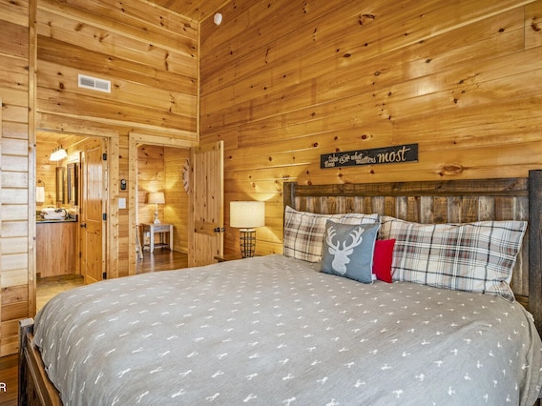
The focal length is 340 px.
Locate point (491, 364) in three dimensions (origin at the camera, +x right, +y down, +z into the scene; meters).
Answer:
(0.78, 0.57, 1.21)

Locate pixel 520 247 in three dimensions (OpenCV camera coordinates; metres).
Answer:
(1.37, 0.24, 1.90)

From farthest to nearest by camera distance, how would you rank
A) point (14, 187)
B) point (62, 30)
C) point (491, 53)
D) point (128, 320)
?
point (62, 30) → point (14, 187) → point (491, 53) → point (128, 320)

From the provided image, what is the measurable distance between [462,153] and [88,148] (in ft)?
15.0

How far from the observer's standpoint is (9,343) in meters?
2.98

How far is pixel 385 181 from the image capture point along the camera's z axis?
8.69 feet

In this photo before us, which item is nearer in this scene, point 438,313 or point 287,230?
point 438,313

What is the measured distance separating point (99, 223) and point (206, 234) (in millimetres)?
1328

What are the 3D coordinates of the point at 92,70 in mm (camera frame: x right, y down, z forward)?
(-2057, -1530, 3916)

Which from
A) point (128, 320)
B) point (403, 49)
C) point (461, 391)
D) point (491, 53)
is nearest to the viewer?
point (461, 391)

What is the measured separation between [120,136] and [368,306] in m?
3.66

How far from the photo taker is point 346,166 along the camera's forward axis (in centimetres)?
291

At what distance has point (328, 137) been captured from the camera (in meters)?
3.07

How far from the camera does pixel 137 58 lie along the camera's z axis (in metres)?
4.23

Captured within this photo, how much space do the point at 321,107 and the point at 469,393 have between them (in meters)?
2.56

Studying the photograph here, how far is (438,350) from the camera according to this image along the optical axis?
3.80ft

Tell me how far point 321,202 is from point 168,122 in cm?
255

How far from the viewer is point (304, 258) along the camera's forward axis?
2.81 m

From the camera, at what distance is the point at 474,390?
107 centimetres

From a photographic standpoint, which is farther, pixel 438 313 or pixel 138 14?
pixel 138 14

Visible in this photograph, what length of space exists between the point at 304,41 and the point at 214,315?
2.82 metres

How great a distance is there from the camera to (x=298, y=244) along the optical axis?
9.46ft
